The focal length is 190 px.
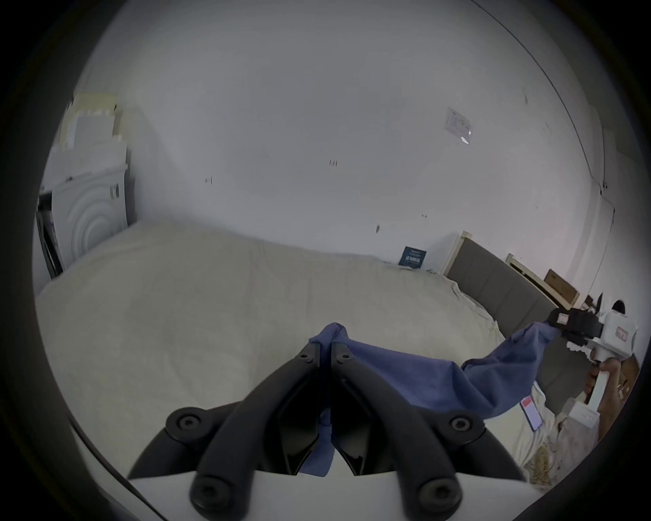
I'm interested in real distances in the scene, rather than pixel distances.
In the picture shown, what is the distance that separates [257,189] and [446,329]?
1.102 metres

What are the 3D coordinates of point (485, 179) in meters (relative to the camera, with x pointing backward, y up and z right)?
(-0.962, 0.568, 1.115)

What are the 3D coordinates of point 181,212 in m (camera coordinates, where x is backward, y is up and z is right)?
(-0.922, 0.292, -0.871)

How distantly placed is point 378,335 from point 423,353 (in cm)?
16.7

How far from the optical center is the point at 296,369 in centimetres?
8.0

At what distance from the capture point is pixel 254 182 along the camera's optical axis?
0.907m

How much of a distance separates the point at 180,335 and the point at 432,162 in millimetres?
1360

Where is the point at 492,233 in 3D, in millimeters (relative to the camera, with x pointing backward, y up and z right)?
(-1166, 220, 1353)

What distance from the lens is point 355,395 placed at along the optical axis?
6.4 centimetres

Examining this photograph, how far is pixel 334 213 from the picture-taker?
1.024 m

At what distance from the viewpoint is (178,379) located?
282 millimetres

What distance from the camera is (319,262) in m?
0.919

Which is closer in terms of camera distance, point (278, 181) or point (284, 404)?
point (284, 404)

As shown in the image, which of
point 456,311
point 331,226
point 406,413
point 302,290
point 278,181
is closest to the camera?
point 406,413

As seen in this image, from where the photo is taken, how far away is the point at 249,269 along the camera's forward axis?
0.718 m

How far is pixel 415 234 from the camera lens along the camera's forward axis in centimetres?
112.4

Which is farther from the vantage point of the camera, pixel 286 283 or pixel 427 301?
pixel 427 301

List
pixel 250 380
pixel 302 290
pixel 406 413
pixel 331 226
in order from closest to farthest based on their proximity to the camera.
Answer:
pixel 406 413, pixel 250 380, pixel 302 290, pixel 331 226

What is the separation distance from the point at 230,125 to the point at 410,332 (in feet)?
4.053

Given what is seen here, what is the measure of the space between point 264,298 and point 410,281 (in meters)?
0.743

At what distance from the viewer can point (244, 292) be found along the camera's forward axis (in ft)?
1.948

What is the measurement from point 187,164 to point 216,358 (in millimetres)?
1023

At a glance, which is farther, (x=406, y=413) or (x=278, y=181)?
(x=278, y=181)
